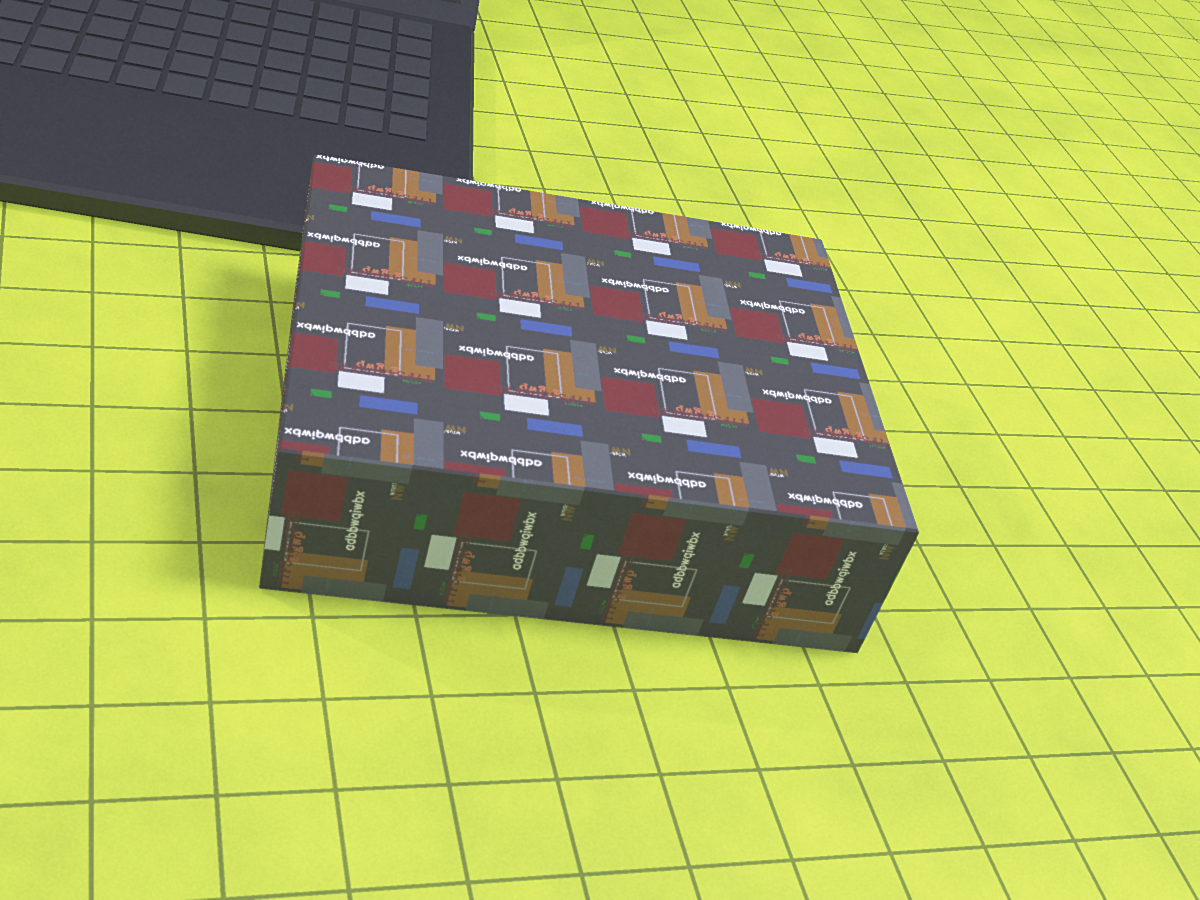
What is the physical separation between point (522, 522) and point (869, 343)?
9.79 inches

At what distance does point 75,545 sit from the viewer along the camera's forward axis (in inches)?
18.51

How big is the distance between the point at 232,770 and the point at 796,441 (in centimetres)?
20.0

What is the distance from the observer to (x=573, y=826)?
43.6 cm

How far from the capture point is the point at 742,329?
0.540m

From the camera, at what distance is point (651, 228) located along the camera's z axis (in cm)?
57.6

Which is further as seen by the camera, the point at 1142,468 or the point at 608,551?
the point at 1142,468

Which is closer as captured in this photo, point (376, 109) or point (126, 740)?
point (126, 740)

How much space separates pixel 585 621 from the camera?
1.622 ft

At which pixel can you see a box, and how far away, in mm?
[577, 417], 481 mm

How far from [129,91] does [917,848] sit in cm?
43.6

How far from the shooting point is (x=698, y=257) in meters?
0.569

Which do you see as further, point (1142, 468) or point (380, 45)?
point (380, 45)

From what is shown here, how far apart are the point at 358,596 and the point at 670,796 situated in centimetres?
11.3

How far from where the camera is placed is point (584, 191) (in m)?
0.699

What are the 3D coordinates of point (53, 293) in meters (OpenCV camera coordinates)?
(-0.195, -0.056, 0.557)

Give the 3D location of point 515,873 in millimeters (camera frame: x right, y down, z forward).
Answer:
(-23, 114, 420)

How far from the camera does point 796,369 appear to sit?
1.737 feet
